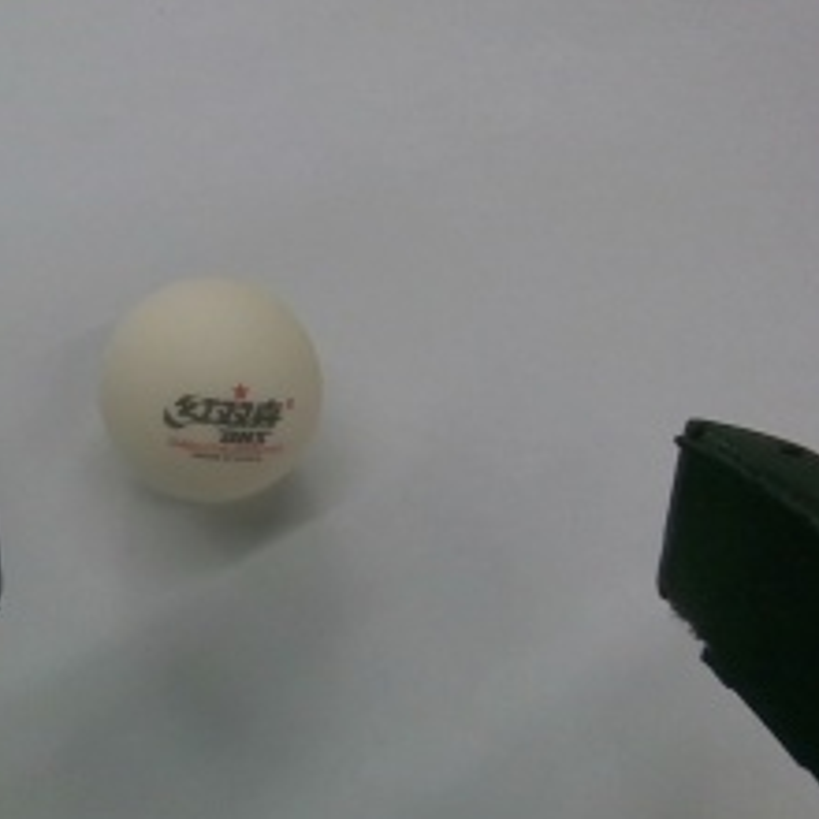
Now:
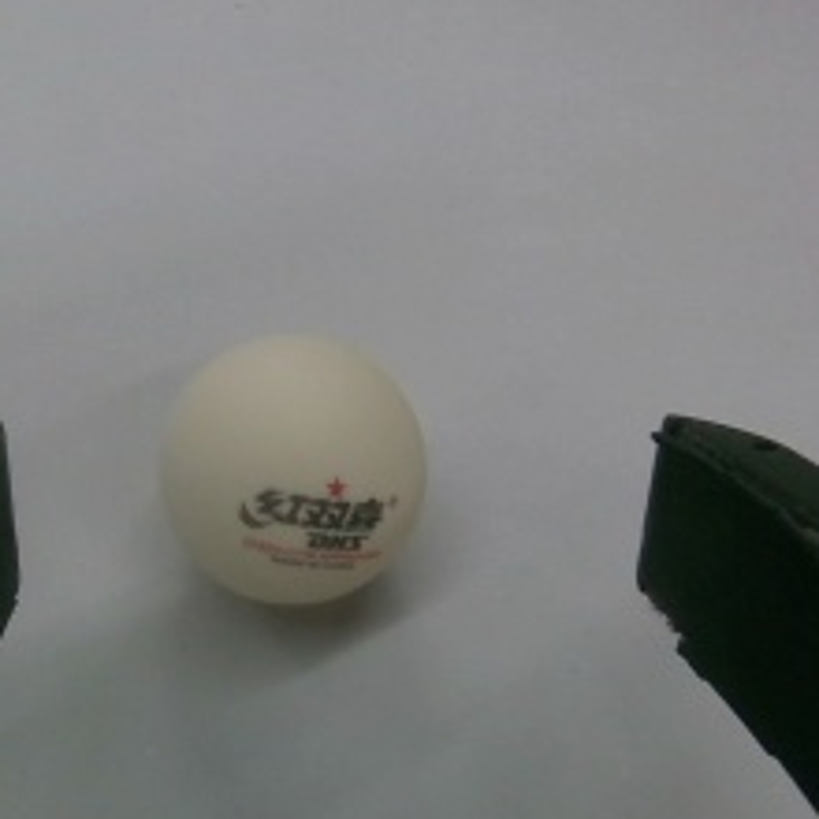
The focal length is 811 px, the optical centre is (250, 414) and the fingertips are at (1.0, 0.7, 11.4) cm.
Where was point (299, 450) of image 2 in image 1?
[210, 363]
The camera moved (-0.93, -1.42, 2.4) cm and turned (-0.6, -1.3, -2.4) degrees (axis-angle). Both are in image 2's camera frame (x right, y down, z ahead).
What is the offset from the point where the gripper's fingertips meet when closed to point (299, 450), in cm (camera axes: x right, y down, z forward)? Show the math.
Match in image 1: (210, 363)
Lens distortion: small
Without the rotation = (210, 363) rotated by (0.6, 1.3, 2.4) degrees = (231, 353)
Parallax in y = 353 - 450 = -97 px
Pixels from centre = 353 - 414 = -61 px
Depth = (focal length * move down - pixels from centre * move ahead) / parallax = (811 * (-1.42) - (-61) * 2.4) / (-97) = (-1151.62 - (-146.4)) / (-97) = -1005.22 / (-97) = 10.4 cm
Right of the camera = (x - centre x) * depth / focal length = (299 - 250) * 10.4 / 811 = 0.6 cm
Down from the camera = (y - centre y) * depth / focal length = (450 - 414) * 10.4 / 811 = 0.5 cm
Offset = (right, down, depth) - fingertips = (0.6, 0.5, 10.4) - (1.0, 0.7, 11.4) = (-0.4, -0.2, -1.0) cm
Between the fingers? yes
